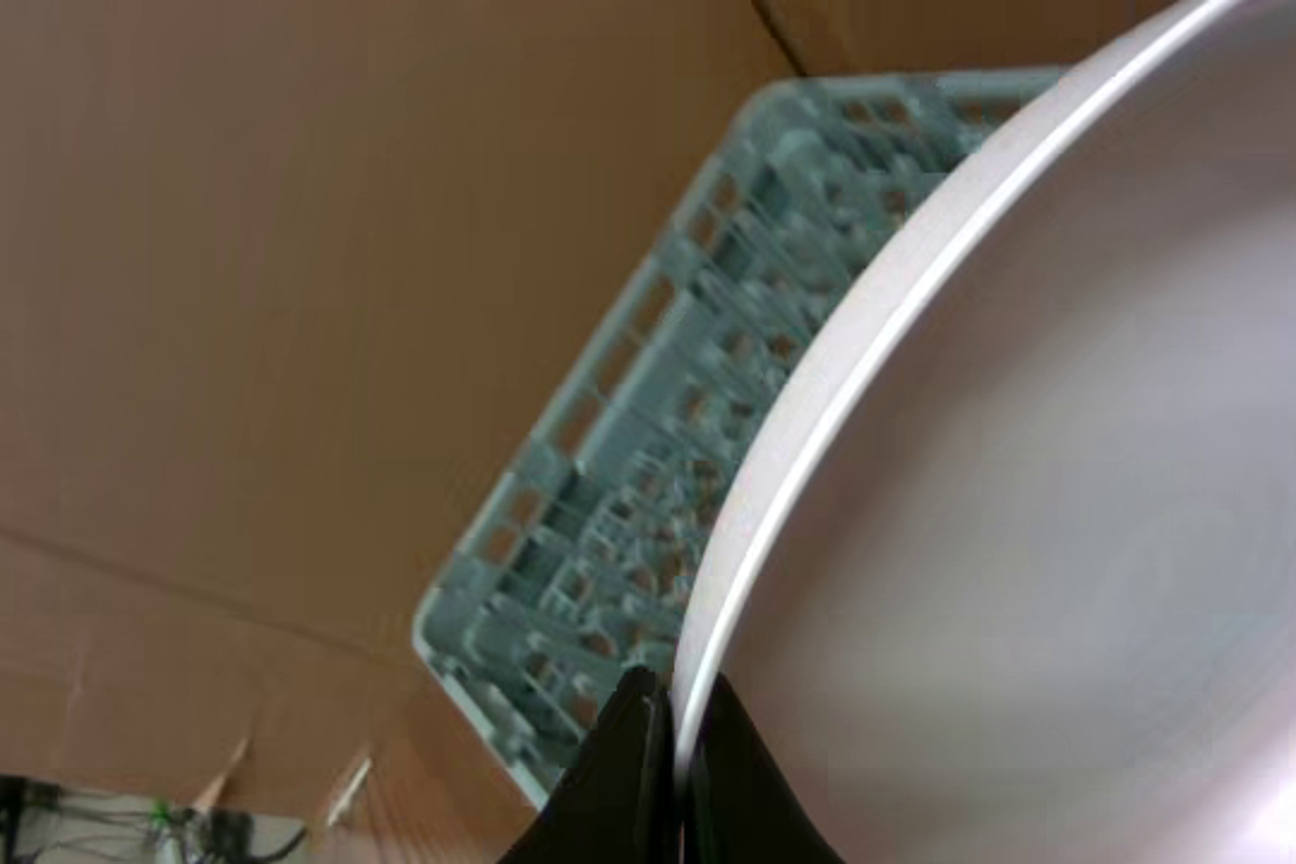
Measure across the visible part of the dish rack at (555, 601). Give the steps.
Real span ≈ 48.6 cm
Edges: (480, 731), (907, 78)
Apparent span = √((907 − 480)² + (731 − 78)²) = 780 px
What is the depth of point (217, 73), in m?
0.464
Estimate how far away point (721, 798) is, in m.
0.064
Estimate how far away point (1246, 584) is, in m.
0.143
